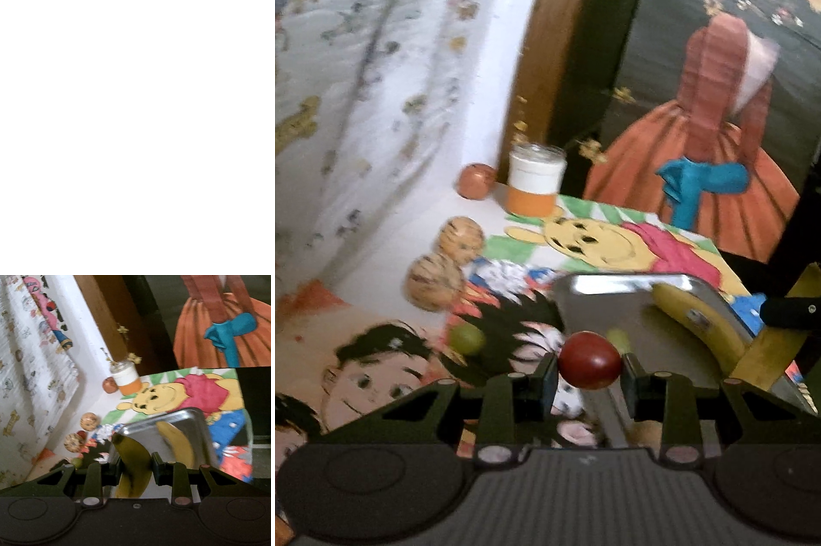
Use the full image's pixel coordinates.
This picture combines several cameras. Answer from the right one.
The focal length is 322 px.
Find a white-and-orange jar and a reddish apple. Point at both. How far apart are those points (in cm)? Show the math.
White-and-orange jar: at (536, 185), depth ≈ 45.3 cm
Reddish apple: at (476, 181), depth ≈ 47.5 cm
Gap across the image ≈ 10.6 cm
Depth gap = 47.5 − 45.3 = 2.2 cm
Straight-line distance = √(gap across the image² + depth gap²) = √(10.6² + 2.2²) = 10.8 cm
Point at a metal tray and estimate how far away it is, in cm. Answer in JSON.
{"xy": [607, 304], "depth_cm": 33.7}
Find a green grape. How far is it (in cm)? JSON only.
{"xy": [467, 338], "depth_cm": 22.8}
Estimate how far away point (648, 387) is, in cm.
10.5
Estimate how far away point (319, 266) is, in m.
0.197
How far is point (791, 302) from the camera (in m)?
0.170
